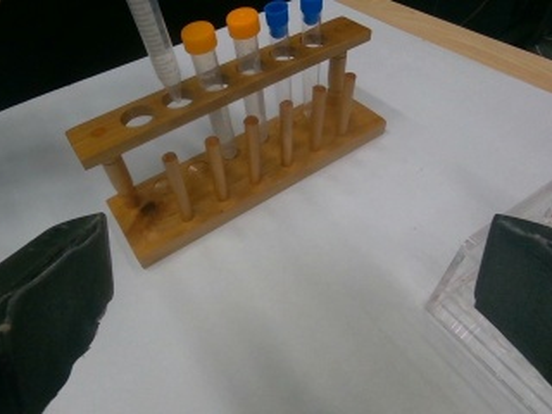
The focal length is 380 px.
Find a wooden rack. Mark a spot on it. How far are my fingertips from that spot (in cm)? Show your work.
Where the fingertips would meet: at (284, 228), depth ≈ 11.2 cm
Wooden rack: at (169, 209), depth ≈ 28.3 cm
Ahead = object depth - fingertip depth = 28.3 - 11.2 = 17.1 cm
Right of the fingertips ≈ -7.3 cm
Down from the fingertips ≈ -0.4 cm
Total distance = sqrt(ahead^2 + right^2 + down^2) = sqrt(17.1^2 + (-7.3)^2 + (-0.4)^2) = 18.6 cm
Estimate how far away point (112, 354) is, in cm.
23.0
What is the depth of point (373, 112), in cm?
33.9
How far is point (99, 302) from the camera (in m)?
0.079
